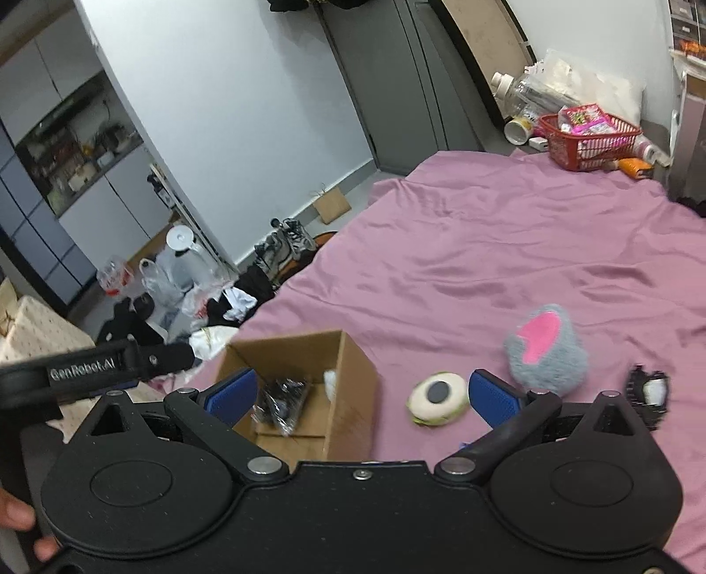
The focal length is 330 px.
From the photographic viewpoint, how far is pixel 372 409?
0.32m

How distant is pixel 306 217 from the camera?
152.6 centimetres

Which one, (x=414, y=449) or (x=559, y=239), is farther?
(x=559, y=239)

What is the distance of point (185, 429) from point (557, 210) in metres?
0.52

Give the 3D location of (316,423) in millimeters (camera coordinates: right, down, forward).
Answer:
(-52, 148, 346)

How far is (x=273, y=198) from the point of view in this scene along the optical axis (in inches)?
55.89

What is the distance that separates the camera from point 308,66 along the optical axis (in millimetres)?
1236

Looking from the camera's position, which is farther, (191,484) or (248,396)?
(248,396)

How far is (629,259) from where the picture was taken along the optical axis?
31.9 cm

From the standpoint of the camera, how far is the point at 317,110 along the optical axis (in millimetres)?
1373

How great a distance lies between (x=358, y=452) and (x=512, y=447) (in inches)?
9.42

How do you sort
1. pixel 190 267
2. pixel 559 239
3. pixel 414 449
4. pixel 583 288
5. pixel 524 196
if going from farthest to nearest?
pixel 190 267 > pixel 524 196 > pixel 559 239 > pixel 583 288 > pixel 414 449

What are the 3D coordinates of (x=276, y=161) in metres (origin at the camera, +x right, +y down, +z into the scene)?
(-0.380, -0.576, 1.357)

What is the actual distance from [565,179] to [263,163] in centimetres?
121.3

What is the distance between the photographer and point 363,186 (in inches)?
65.14

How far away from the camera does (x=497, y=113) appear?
650mm

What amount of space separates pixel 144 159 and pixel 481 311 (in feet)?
8.01

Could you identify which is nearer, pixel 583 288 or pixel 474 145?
pixel 583 288

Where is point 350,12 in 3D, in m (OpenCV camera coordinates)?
(-0.049, -1.182, 1.022)

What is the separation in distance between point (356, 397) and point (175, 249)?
1.25 meters

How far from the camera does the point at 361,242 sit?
21.17 inches

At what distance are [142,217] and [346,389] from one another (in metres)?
2.45

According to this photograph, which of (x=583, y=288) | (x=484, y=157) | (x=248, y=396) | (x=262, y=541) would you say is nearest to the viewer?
(x=262, y=541)
